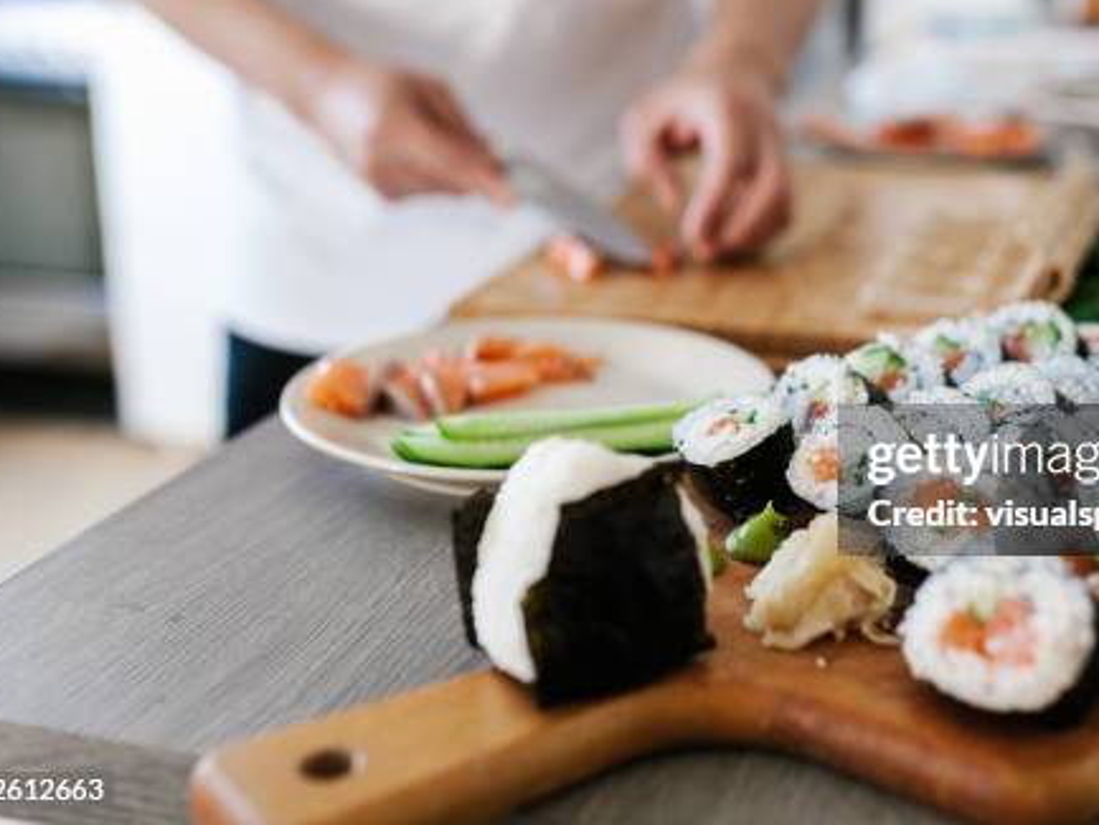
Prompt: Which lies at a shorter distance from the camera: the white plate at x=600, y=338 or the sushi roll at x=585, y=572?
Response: The sushi roll.

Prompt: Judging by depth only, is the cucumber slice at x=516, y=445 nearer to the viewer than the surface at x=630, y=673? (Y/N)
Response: N.

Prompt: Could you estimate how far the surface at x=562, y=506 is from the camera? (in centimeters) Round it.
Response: 78 cm.

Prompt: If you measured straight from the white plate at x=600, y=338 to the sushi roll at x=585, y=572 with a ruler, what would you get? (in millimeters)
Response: 318 mm.

